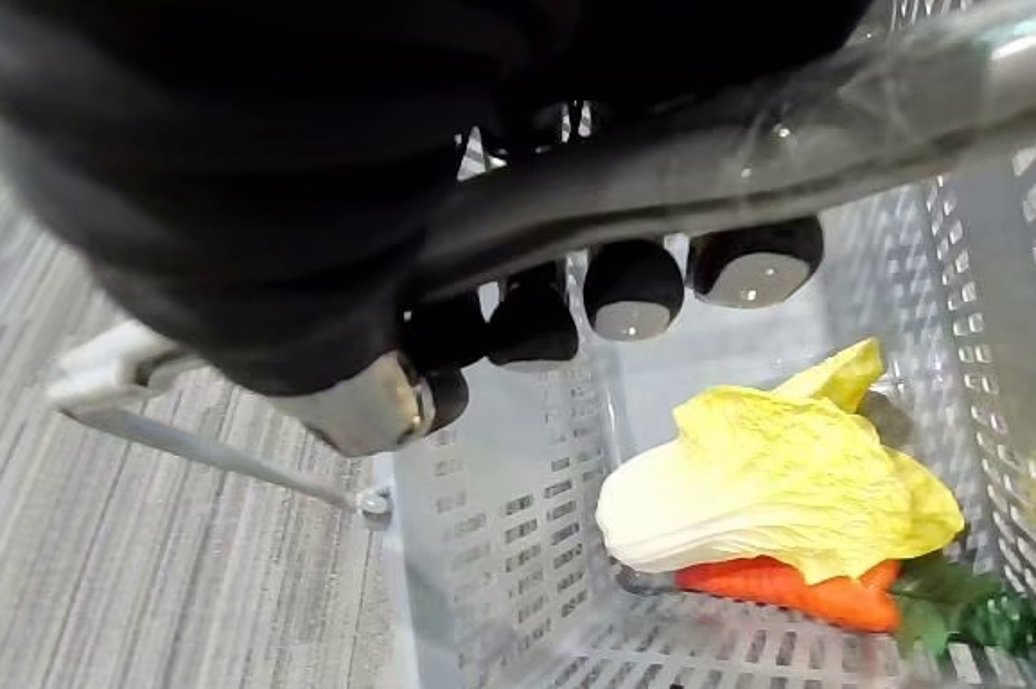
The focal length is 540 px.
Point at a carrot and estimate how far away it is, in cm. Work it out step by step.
Position in the image: (853, 603)
Edge pixels: (708, 593), (891, 595)
Size in pixels = √((891 - 708)² + (595 - 593)²) = 183 px
True size ≈ 9.4 cm
Depth = focal length · true size / size in pixels = 540 · 9.4 / 183 = 27.7 cm
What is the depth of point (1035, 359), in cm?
15.0
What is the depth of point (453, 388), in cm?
11.6
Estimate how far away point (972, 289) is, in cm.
18.6
